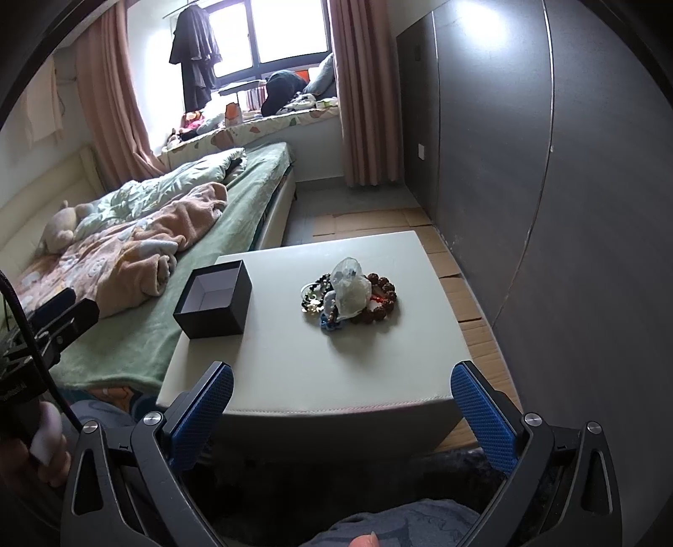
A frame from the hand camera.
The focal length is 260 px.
The point at (224, 94) or the point at (353, 73), farther from camera?

point at (224, 94)

Looking at this photo, is the point at (435, 114) or the point at (445, 487) farther from where the picture was taken?

point at (435, 114)

distance camera the point at (507, 274)
Report lengths in inches. A rough figure will do. Number only.

27

What's the range from the camera to the point at (271, 173)? Report lengths in inches. A rough figure will do. Number only.

44

Now find how far the point at (224, 94) is from the point at (445, 487). Report lengths in inches. A rough figure will do. Number only.

97

does the point at (167, 427) sit further than 1 inch away from the lens
Yes or no?

yes

